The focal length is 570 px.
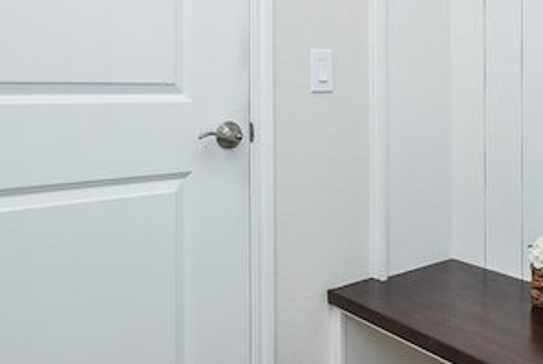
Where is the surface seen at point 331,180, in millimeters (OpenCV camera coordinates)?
(176, -8, 1619)

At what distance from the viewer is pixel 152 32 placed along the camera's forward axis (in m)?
1.32

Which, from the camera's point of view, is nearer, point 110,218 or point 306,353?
point 110,218

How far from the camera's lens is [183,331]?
145 cm

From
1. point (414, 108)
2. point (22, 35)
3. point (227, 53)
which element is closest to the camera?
point (22, 35)

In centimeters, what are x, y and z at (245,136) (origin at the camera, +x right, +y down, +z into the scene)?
(-6, -12, 146)

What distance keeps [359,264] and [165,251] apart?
597 mm

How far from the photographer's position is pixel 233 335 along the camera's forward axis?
1.51 m

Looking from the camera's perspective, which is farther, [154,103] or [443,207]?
[443,207]

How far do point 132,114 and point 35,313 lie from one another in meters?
0.44

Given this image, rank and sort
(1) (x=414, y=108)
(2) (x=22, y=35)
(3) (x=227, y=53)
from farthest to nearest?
(1) (x=414, y=108) → (3) (x=227, y=53) → (2) (x=22, y=35)

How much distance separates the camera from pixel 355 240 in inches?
66.9

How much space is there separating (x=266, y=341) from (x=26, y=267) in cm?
60

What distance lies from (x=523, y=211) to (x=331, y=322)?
0.64 meters

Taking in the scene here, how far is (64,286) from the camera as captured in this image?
1.31 m

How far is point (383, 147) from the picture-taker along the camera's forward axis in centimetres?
166

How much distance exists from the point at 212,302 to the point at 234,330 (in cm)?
10

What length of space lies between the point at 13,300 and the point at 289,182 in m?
0.65

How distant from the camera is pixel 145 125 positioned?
1336 mm

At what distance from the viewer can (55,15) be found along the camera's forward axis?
121cm

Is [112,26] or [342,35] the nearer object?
[112,26]

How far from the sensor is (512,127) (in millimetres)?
1601

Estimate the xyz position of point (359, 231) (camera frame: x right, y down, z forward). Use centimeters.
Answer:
(27, 14, 170)
